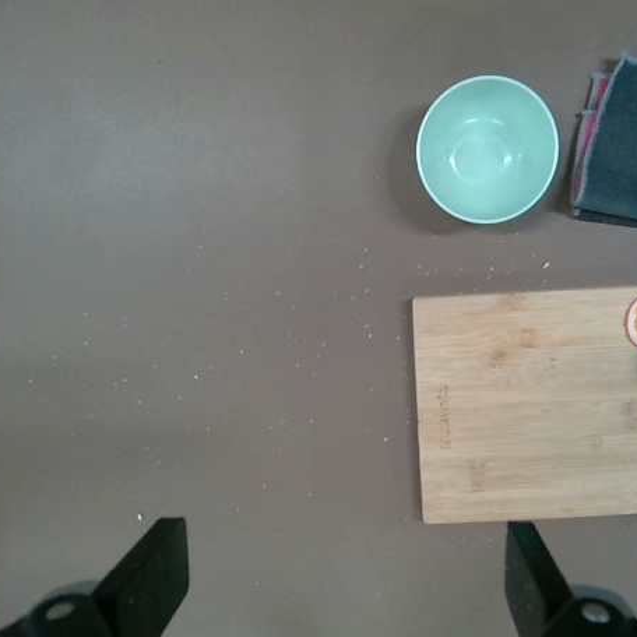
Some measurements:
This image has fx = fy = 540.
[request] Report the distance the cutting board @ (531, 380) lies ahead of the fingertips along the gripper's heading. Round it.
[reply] about 37 cm
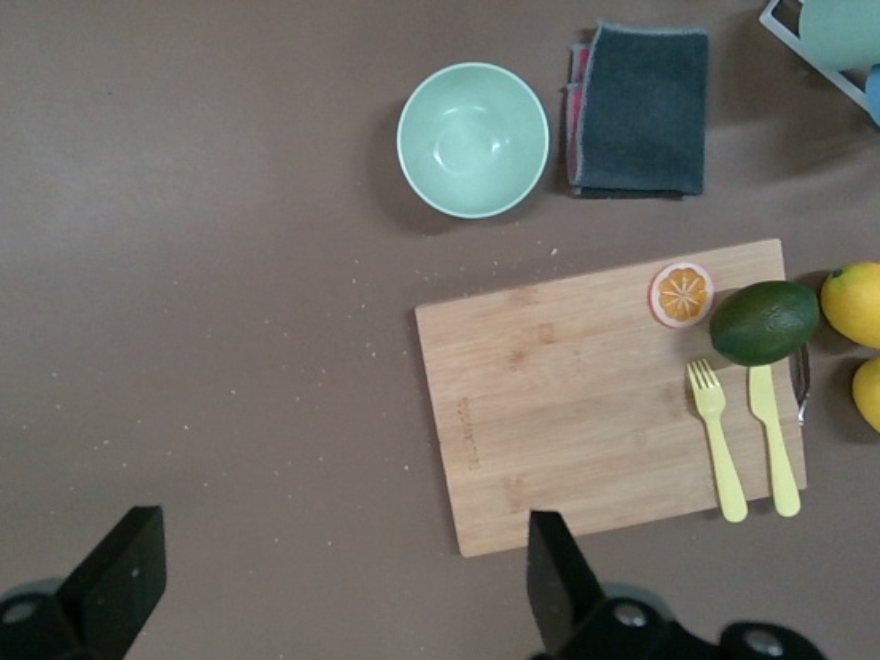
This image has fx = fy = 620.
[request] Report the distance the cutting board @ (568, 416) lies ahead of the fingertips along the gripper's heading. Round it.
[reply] about 38 cm
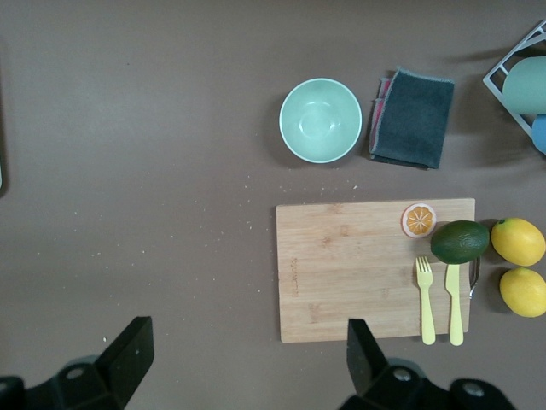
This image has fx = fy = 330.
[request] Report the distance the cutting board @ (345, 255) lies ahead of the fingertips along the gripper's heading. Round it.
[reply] about 38 cm
